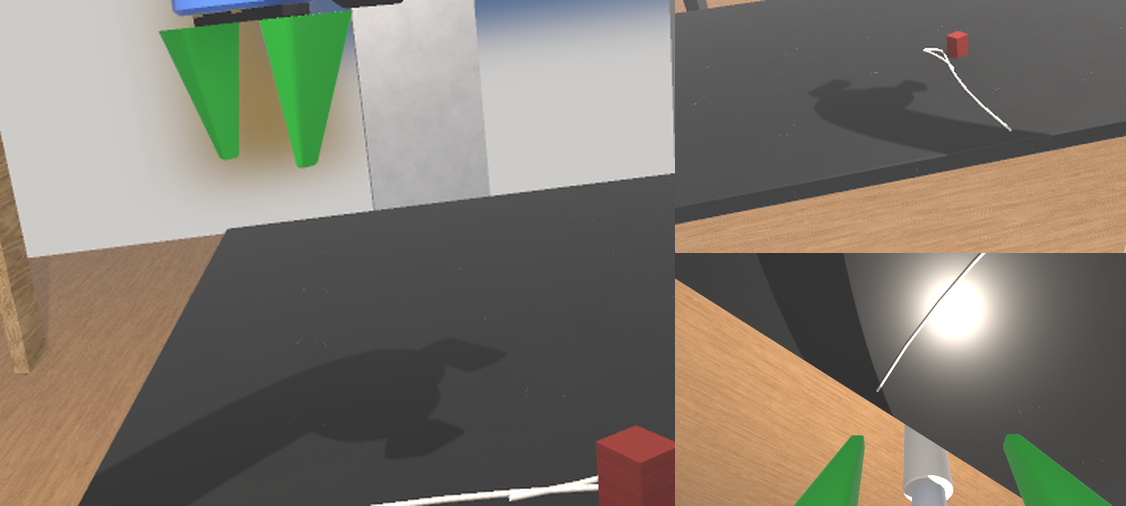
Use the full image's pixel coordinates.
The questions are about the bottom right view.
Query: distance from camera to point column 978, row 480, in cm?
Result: About 165.7 centimeters from the camera.
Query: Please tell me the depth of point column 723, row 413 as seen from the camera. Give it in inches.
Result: Roughly 55.1 inches from the viewpoint.
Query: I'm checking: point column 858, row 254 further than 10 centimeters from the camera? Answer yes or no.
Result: yes
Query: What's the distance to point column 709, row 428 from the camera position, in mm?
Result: Estimated at 1472 millimeters.
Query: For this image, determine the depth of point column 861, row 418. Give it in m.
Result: It's about 1.384 meters away.
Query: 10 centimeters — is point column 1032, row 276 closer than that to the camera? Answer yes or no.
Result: no
